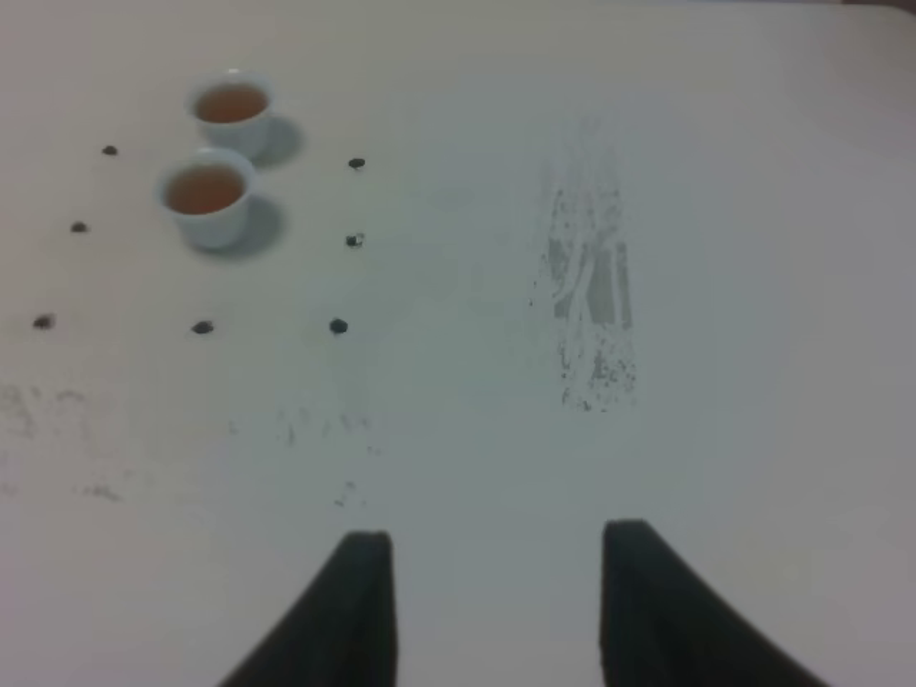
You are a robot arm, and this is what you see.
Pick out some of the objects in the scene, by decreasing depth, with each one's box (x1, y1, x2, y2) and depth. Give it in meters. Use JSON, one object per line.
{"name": "small white cup", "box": [186, 69, 273, 159], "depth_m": 0.543}
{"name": "small white cup", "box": [156, 147, 256, 250], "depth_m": 0.492}

